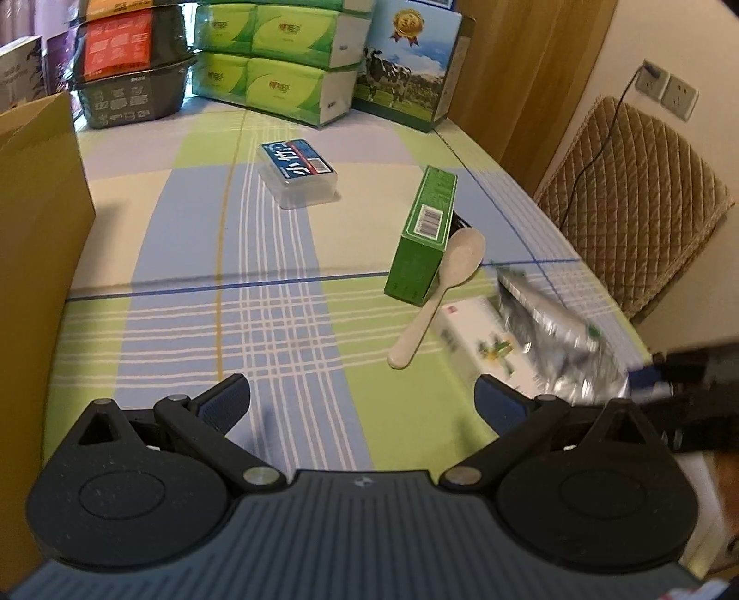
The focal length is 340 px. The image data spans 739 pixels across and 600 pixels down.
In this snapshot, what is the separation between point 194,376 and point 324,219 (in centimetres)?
17.7

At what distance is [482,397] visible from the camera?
12.3 cm

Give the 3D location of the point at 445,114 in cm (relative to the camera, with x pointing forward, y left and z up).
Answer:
(53.7, -14.6, 31.5)

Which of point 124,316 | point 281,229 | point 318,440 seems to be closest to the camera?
point 318,440

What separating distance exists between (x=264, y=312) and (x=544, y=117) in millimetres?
868

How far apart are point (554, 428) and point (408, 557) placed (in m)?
0.055

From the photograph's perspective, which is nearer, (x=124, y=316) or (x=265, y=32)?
(x=124, y=316)

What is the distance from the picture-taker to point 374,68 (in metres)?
0.443

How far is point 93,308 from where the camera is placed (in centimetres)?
19.1

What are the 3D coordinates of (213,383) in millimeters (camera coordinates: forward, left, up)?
(183, 87, -53)

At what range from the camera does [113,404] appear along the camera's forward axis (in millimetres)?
78

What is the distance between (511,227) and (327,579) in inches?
14.92

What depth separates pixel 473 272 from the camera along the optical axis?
0.955 feet

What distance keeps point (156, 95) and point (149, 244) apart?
0.948 feet

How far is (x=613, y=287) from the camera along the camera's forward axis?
632 mm

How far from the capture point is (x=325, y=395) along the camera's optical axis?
0.193m

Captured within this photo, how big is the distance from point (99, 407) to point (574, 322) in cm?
25.1

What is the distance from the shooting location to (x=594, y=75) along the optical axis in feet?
2.026

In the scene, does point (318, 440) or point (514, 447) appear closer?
point (514, 447)

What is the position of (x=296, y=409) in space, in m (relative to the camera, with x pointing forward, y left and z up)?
(0.183, 0.037, -0.065)

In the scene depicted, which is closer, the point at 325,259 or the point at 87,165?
the point at 325,259

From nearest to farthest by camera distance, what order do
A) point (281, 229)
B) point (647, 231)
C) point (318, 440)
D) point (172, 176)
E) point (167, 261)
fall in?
point (318, 440), point (167, 261), point (281, 229), point (172, 176), point (647, 231)

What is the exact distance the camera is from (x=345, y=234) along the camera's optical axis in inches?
11.45
